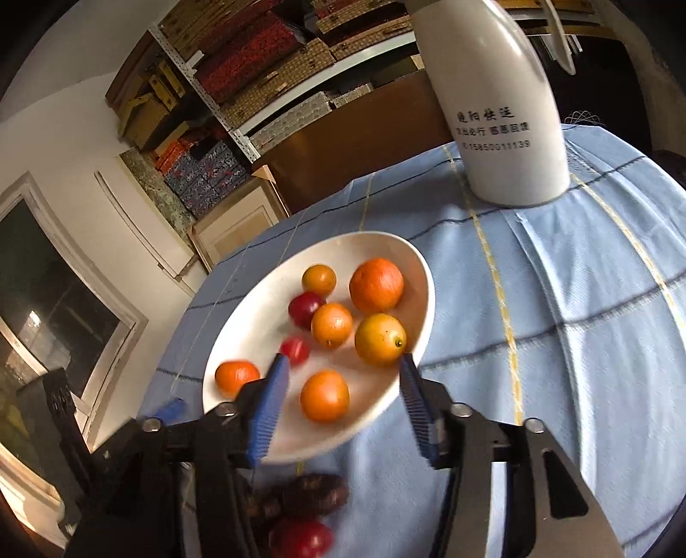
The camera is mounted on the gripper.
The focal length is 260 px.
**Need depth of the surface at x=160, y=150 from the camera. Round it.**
Approximately 109 cm.

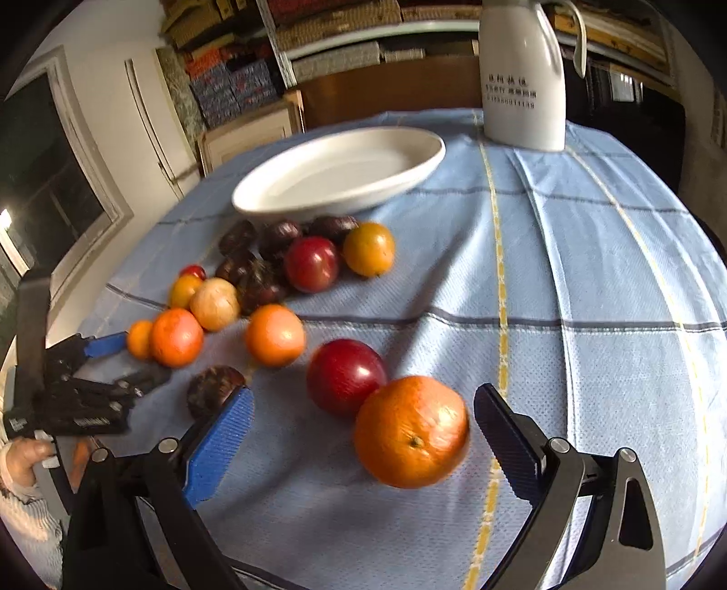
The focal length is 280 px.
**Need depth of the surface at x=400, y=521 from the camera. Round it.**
Approximately 10 cm.

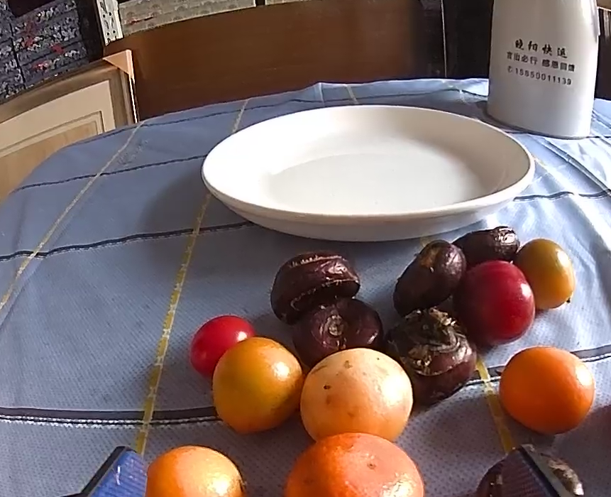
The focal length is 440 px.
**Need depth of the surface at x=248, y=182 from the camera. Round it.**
Approximately 36 cm.

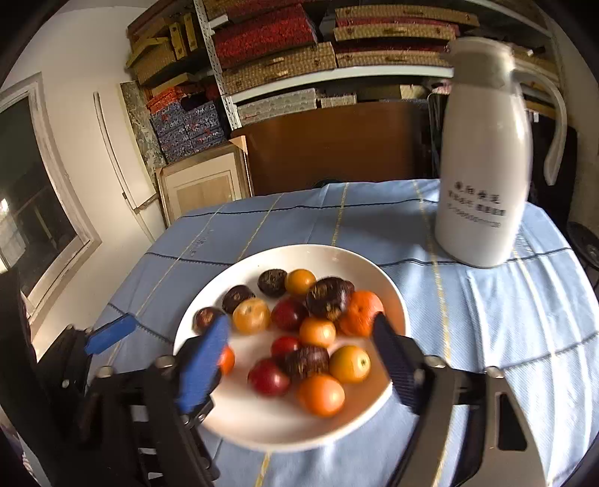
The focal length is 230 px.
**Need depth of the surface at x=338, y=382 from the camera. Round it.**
Approximately 17 cm.

